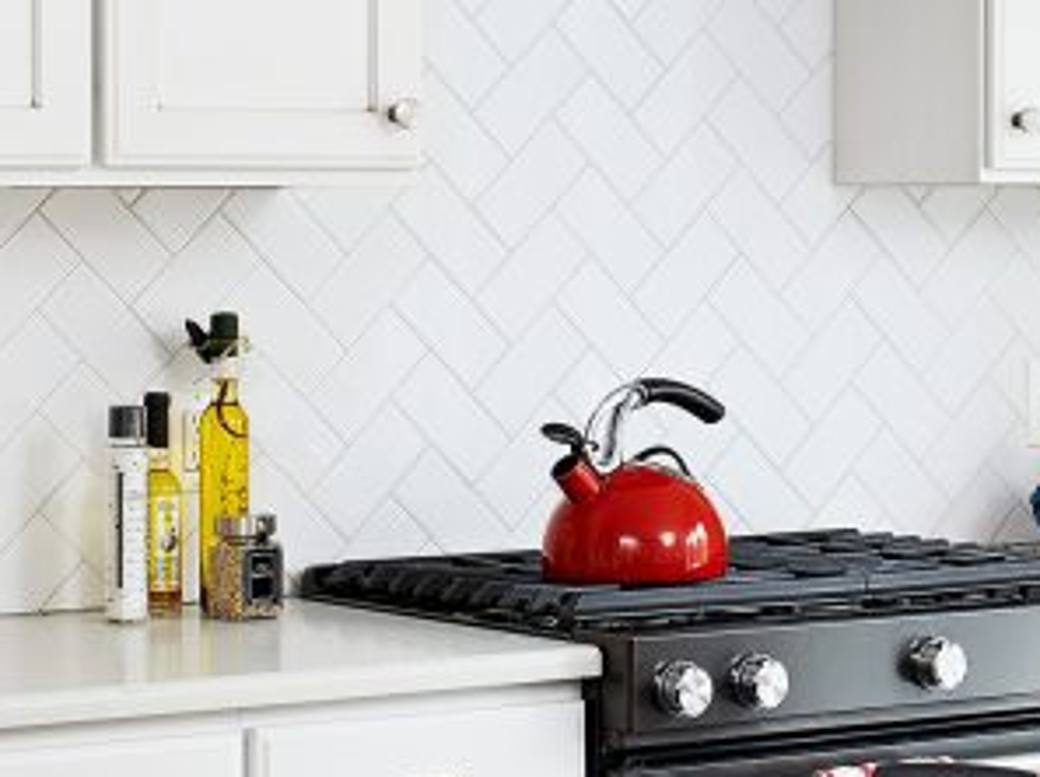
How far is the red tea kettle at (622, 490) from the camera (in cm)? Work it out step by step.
Edges: (637, 378), (637, 589)
Physical size ≈ 23.2 cm
Size in pixels = 589 − 378 = 211 px
Focal length ≈ 3570 px
Depth = focal length × physical size ÷ size in pixels = 3570 × 23.2 ÷ 211 = 392.5 cm
